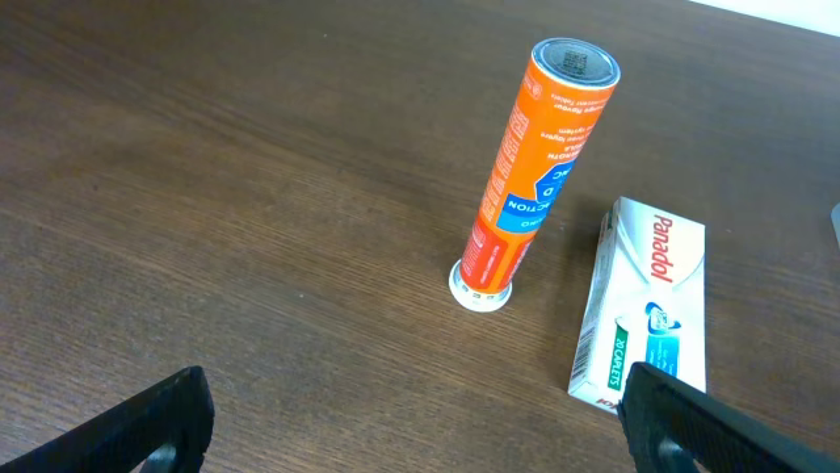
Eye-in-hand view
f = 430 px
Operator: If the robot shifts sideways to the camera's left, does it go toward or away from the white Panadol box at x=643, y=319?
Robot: away from
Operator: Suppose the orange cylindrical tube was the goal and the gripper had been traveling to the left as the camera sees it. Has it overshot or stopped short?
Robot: overshot
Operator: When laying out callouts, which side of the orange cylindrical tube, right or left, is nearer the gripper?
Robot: left
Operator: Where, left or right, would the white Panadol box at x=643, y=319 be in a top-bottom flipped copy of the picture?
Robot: right
